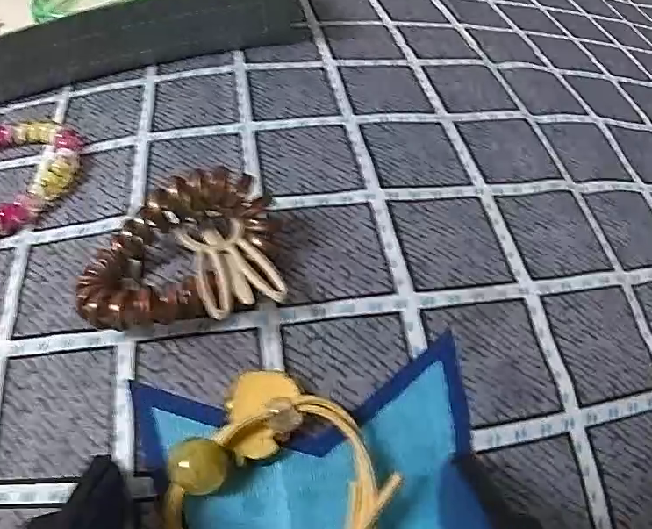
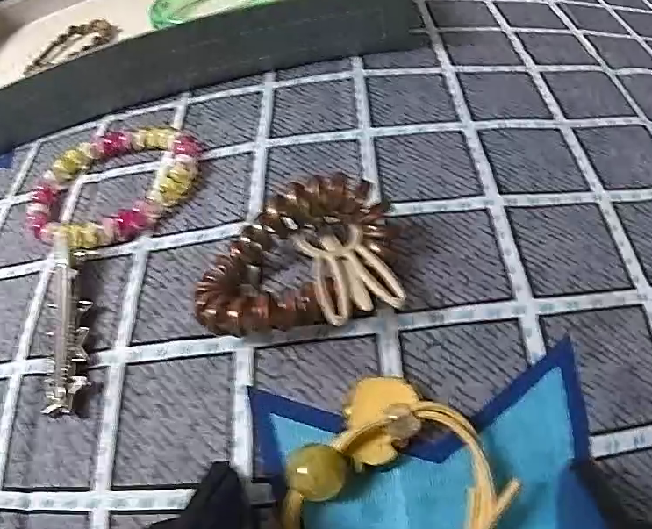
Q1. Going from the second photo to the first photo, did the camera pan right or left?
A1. right

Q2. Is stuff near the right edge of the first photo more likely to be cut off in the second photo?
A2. yes

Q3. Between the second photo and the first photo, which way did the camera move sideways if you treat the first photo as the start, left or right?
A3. left

